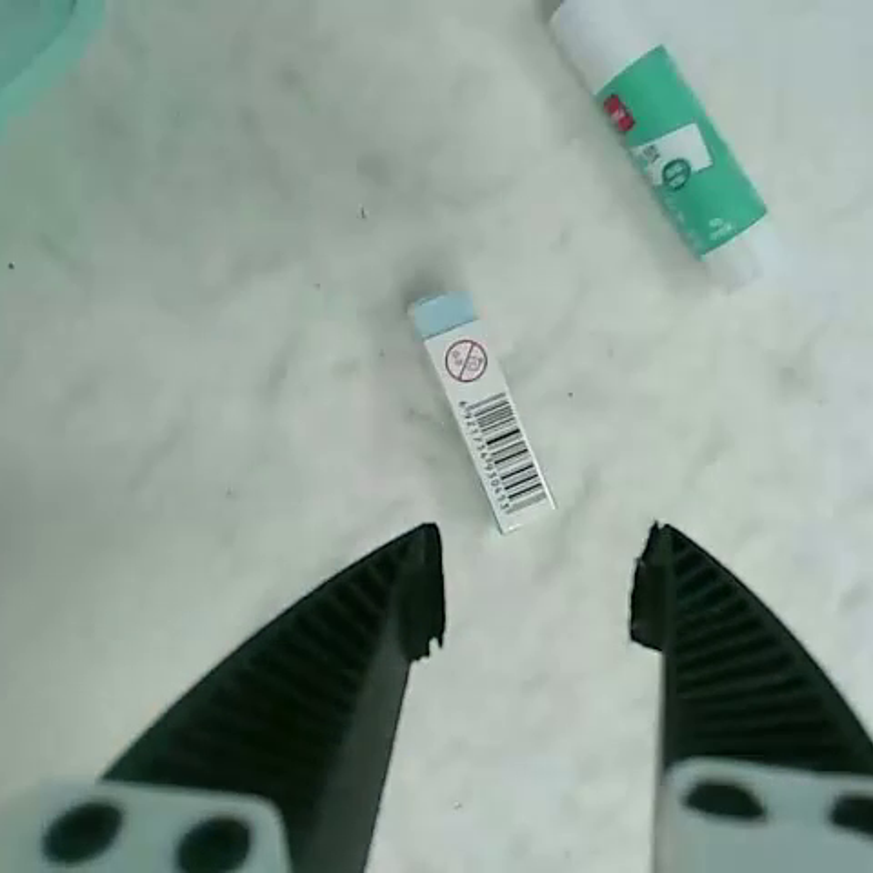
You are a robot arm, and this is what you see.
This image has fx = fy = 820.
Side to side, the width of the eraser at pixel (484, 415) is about 1.5 cm.
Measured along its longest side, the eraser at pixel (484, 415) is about 5.9 cm.
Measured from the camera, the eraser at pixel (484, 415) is 19.8 cm away.
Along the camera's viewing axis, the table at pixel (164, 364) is 19.9 cm out.
